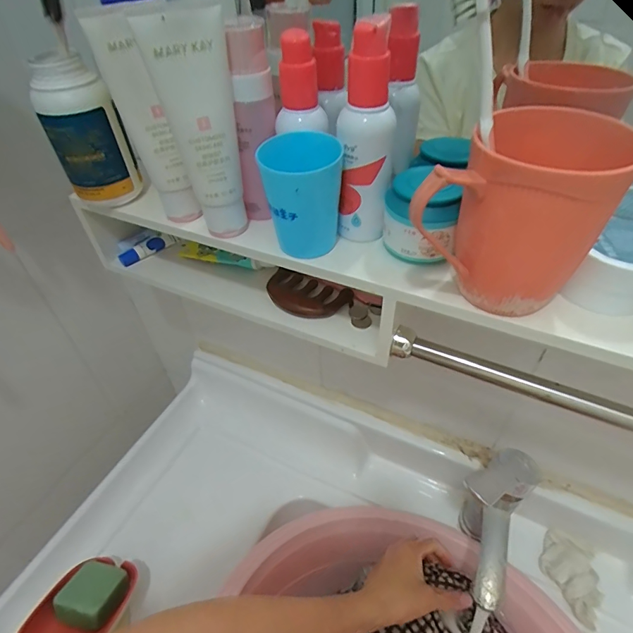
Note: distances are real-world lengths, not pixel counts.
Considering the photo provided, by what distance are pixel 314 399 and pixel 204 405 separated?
199 mm

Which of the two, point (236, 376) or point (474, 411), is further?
point (236, 376)

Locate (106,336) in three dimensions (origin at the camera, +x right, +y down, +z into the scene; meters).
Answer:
(-0.379, 0.037, 0.733)

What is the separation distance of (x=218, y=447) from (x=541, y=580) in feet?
1.582

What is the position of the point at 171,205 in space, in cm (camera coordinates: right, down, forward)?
(-13.8, -10.5, 38.9)

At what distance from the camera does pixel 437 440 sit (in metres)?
0.557

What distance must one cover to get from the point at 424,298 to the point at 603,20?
1.667 m

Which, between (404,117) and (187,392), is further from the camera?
(187,392)

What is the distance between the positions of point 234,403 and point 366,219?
0.443 m

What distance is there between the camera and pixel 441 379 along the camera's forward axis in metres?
0.551

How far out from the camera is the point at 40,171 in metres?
0.489

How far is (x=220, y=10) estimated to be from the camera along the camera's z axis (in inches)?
11.00

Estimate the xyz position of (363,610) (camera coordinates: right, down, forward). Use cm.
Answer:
(4.4, 27.5, 37.5)

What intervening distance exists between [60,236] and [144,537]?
0.459 m

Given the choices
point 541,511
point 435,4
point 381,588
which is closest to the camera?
point 381,588

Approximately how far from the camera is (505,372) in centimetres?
34.1

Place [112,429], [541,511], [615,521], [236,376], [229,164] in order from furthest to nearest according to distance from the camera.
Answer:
[112,429] > [236,376] > [541,511] > [615,521] > [229,164]

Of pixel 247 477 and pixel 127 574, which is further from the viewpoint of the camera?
pixel 247 477

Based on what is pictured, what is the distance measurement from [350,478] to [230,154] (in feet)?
1.575

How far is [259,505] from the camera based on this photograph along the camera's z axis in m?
0.606

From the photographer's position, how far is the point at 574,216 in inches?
8.32

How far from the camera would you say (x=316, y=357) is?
2.001 ft

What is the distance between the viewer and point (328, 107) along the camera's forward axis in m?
0.362
